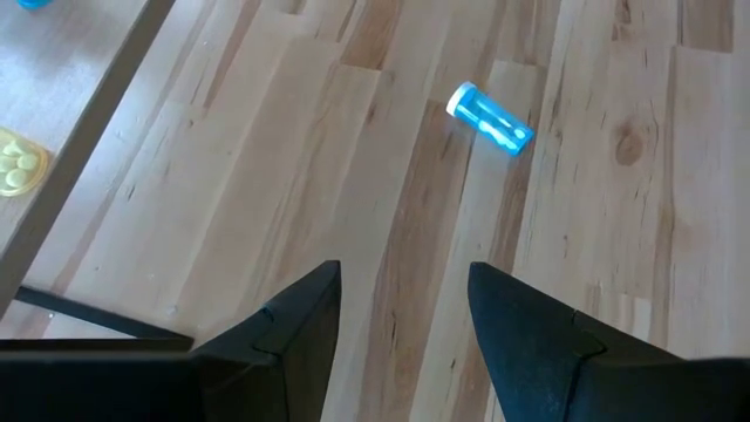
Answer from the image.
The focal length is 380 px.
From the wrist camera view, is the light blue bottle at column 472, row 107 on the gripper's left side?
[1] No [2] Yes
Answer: [1]
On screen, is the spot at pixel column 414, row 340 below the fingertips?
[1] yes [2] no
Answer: [1]
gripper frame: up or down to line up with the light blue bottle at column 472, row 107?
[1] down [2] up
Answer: [2]
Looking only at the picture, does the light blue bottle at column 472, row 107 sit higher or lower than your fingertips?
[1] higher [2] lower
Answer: [1]
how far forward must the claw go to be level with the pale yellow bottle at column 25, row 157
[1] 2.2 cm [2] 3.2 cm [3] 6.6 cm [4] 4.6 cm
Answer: [4]
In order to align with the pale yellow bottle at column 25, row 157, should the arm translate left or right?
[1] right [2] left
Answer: [2]
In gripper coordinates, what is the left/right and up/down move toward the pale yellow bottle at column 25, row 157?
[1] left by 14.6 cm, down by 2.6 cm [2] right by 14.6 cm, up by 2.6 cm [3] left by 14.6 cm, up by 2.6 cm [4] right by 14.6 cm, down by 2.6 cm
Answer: [3]
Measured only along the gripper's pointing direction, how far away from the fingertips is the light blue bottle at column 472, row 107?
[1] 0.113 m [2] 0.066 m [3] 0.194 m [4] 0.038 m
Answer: [3]
